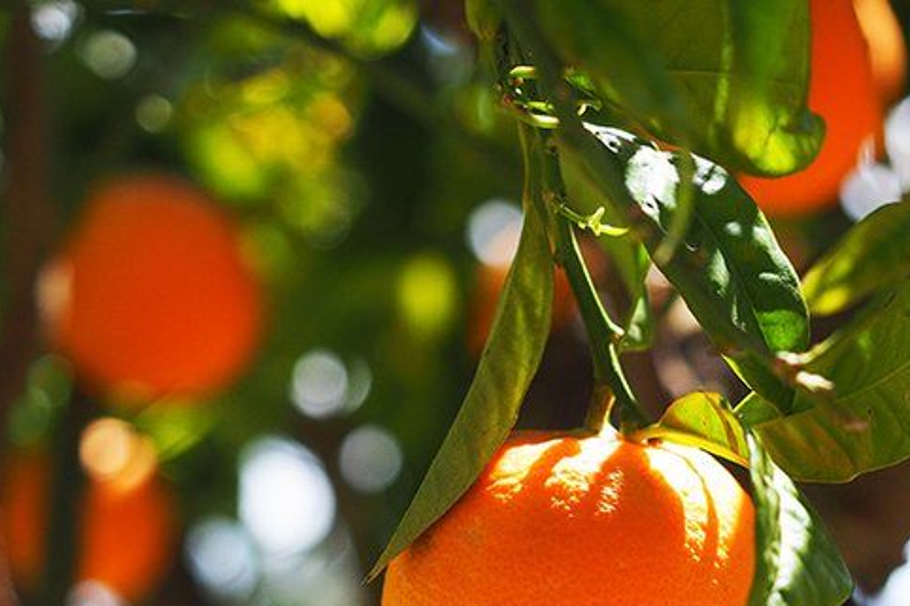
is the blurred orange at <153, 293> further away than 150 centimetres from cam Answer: no
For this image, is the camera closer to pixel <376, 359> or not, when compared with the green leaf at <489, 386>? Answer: no
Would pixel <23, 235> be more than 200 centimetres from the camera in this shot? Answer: no
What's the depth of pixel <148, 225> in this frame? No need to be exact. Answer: roughly 90 centimetres
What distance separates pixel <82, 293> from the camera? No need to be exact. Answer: roughly 91 centimetres
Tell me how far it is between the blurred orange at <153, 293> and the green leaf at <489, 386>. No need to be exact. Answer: roughly 44 centimetres
